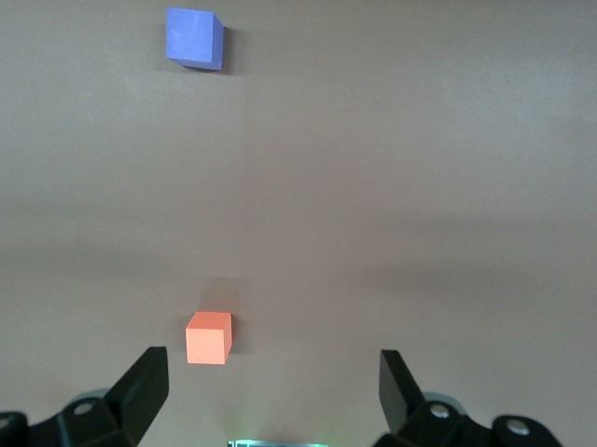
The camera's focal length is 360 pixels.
Operator: Which one is closer up, the small light sky-blue matte cube or the block seen at (208, 328)?
[A] the block [B] the small light sky-blue matte cube
Robot: B
Operator: How wide is the block seen at (208, 328) from the gripper's point of view?
[A] 6in [B] 3in [C] 30in [D] 14in
Robot: B
